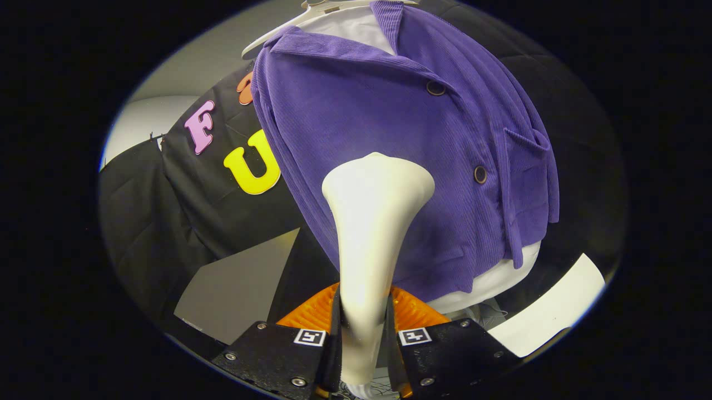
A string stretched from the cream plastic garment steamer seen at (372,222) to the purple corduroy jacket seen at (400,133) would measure 0.126 metres.
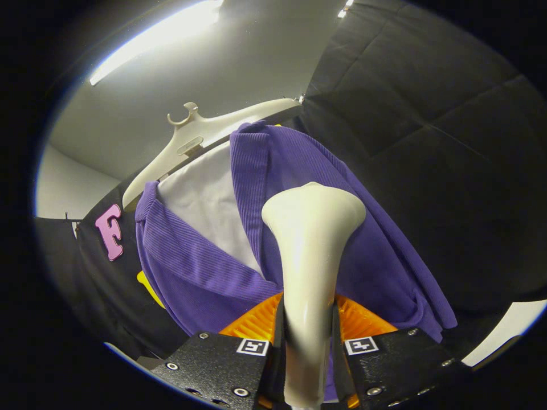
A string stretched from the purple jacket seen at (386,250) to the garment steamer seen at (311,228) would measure 0.112 metres.
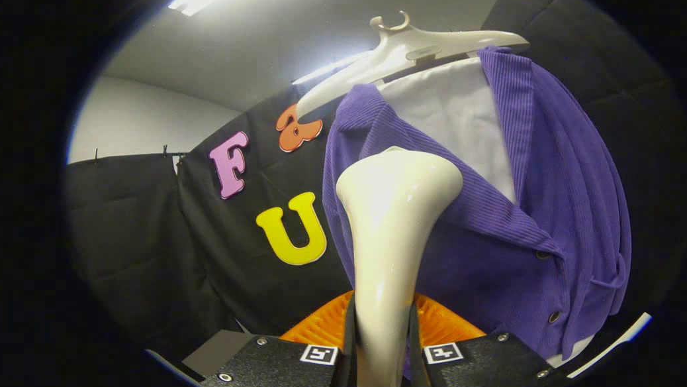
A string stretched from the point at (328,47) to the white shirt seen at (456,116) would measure 2.669 metres.
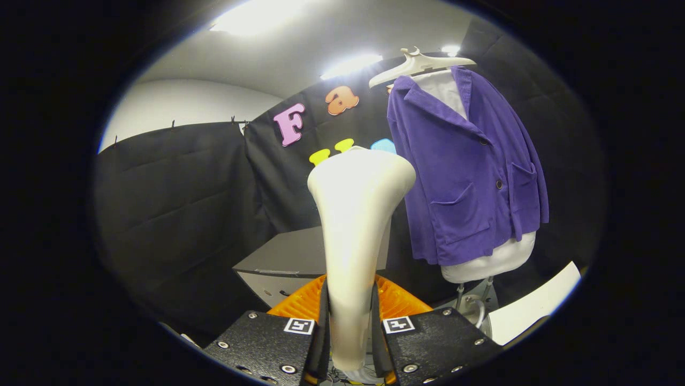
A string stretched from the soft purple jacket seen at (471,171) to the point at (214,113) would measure 2.121 metres.
